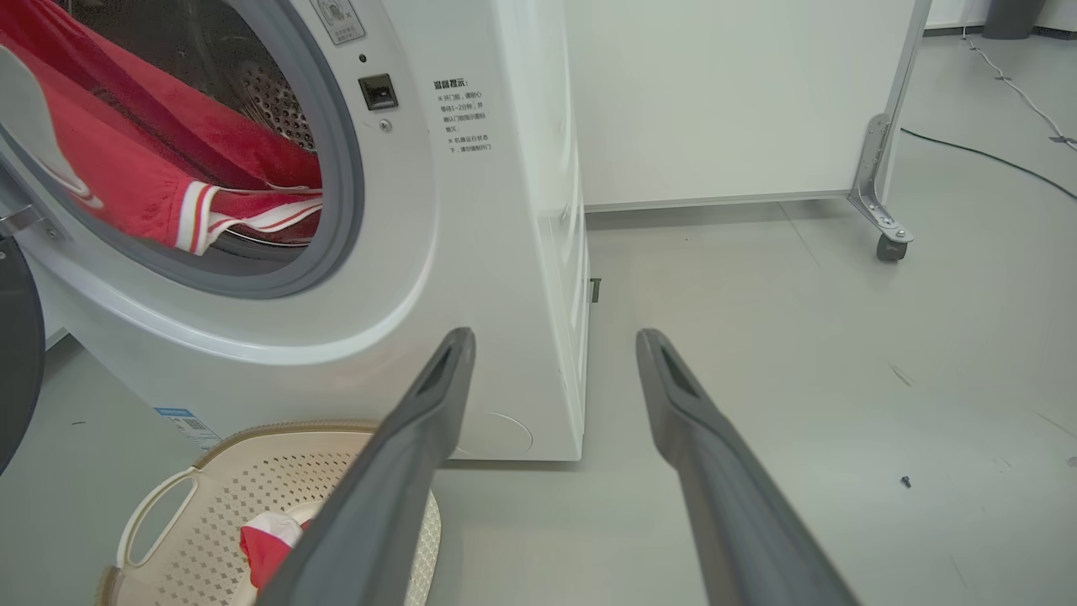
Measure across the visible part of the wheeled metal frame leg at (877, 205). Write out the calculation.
Physical span ≈ 22.8 cm
Edge pixels: (865, 138), (888, 260)
Apparent span = √((888 − 865)² + (260 − 138)²) = 124 px
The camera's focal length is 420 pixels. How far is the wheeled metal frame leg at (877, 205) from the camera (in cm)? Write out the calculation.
Depth = focal length × physical span ÷ apparent span = 420 × 22.8 ÷ 124 = 77.2 cm
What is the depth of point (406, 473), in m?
0.067
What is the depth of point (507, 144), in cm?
25.8
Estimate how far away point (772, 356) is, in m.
0.619
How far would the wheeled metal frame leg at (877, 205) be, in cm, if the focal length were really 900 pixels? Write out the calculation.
Depth = focal length × physical span ÷ apparent span = 900 × 22.8 ÷ 124 = 165.5 cm
